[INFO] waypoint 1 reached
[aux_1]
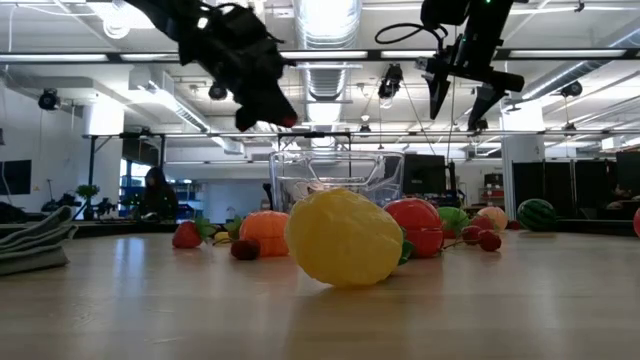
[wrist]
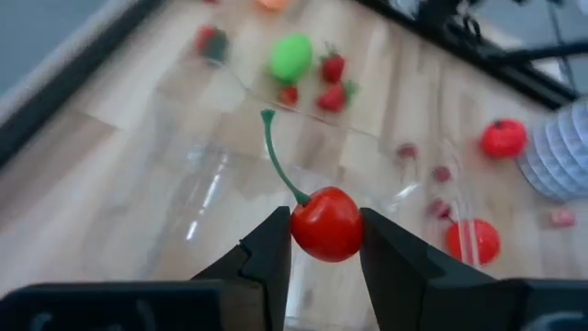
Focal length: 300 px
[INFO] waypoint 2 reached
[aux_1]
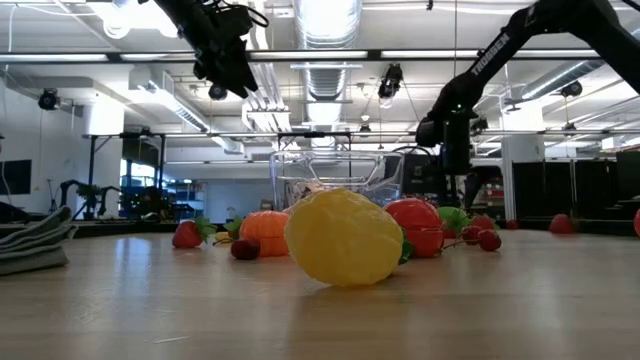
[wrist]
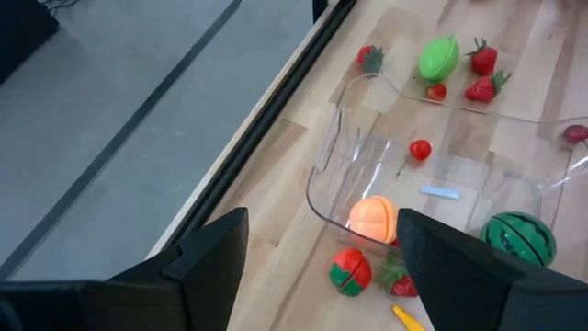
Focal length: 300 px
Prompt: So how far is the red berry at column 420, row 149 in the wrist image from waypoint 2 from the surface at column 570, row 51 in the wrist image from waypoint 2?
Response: 0.284m

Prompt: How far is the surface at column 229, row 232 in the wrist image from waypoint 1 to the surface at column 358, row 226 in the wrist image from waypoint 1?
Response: 0.200m

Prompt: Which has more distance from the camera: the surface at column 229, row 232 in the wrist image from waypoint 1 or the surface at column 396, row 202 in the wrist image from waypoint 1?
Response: the surface at column 396, row 202 in the wrist image from waypoint 1

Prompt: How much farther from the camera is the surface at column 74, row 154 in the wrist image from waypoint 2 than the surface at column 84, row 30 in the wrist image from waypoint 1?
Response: 1.262m

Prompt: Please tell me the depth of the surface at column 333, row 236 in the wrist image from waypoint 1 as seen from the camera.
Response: 0.099m

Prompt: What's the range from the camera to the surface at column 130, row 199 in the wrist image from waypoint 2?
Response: 1.396m

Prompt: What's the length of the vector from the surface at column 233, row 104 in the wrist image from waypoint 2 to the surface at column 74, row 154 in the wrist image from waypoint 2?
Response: 0.892m

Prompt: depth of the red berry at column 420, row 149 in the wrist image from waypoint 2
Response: 0.364m

